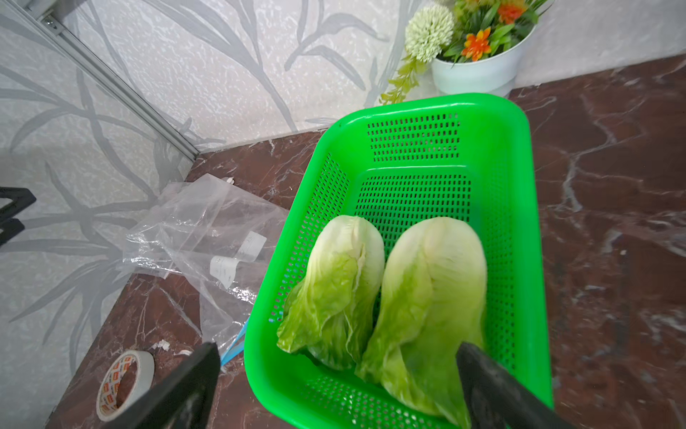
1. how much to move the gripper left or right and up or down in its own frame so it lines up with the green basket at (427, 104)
right: 12.5 centimetres, up: 6.8 centimetres
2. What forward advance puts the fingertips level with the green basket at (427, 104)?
30.0 centimetres
